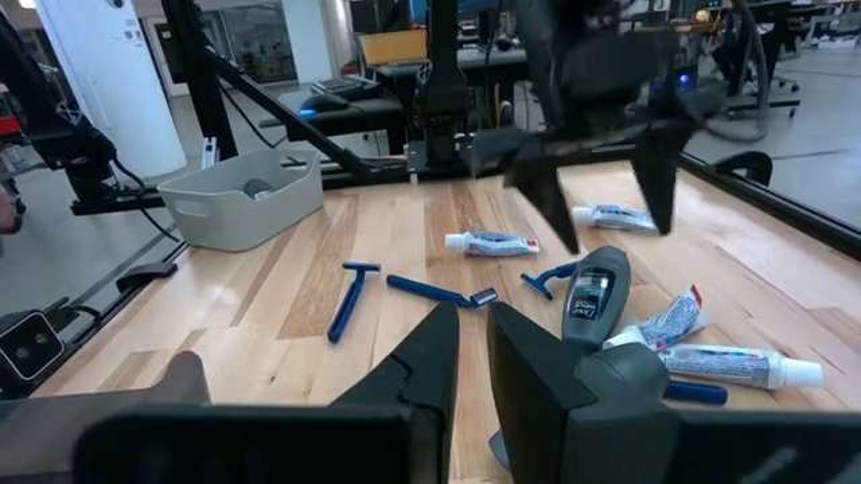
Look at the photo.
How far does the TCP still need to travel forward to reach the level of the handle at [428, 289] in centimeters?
28.2

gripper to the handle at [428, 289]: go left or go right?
left

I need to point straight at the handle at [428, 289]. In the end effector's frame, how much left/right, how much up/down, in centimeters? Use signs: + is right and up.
(-1.4, -13.3)

